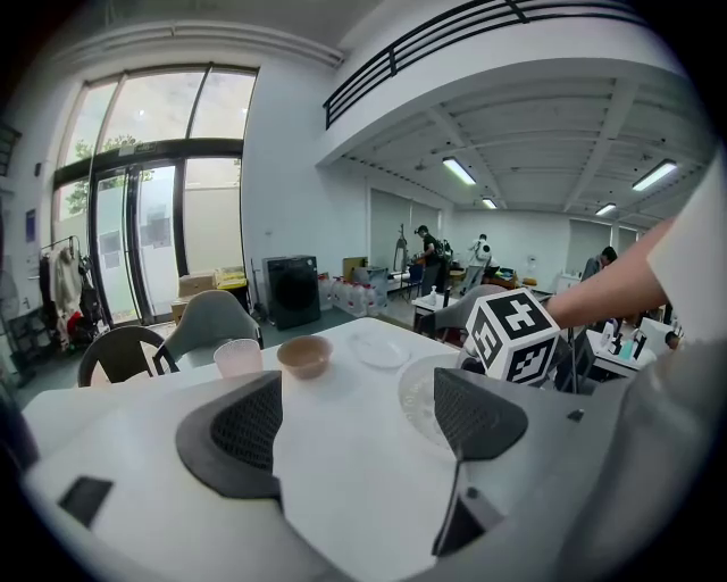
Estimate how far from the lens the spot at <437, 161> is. 278.9 centimetres
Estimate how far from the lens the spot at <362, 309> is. 262.2 centimetres
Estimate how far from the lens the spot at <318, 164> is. 260.2 centimetres
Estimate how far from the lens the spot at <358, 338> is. 49.7 centimetres
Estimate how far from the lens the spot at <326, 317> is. 247.5 centimetres
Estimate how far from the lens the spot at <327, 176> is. 284.6 centimetres
